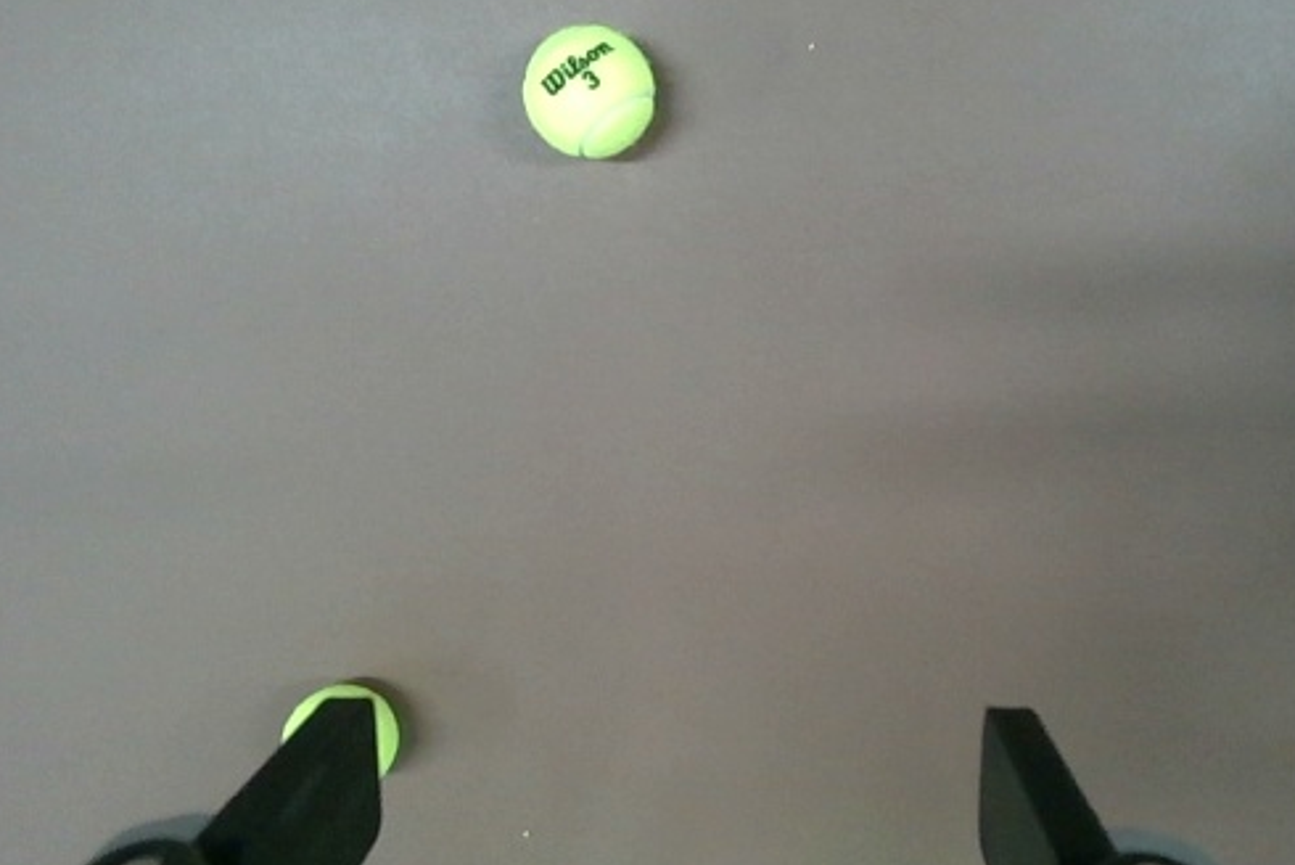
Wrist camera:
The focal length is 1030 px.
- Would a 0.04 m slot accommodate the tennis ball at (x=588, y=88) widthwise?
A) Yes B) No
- B
